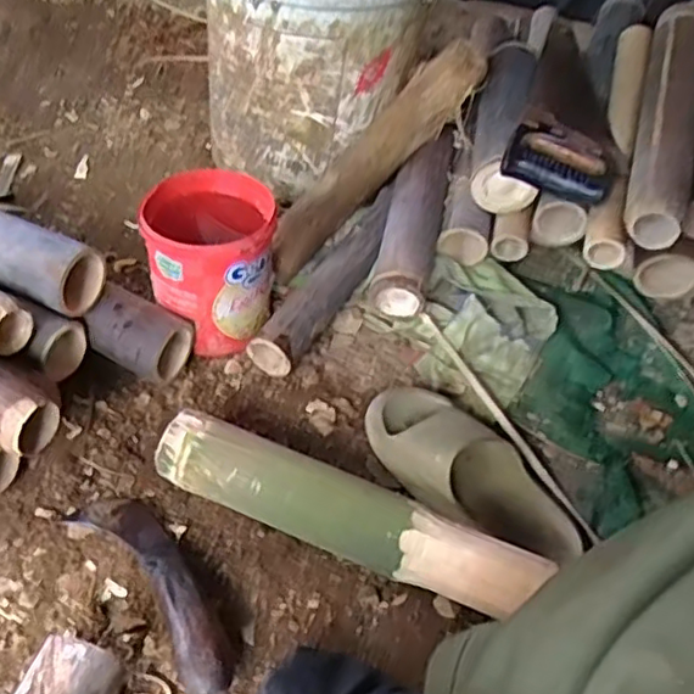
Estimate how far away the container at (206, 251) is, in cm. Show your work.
Opposite edges: (206, 168), (206, 357)
Actual size ≈ 21.1 cm
Size in pixels = 357 − 168 = 189 px
Focal length ≈ 750 px
Depth = focal length × actual size / size in pixels = 750 × 21.1 / 189 = 83.7 cm
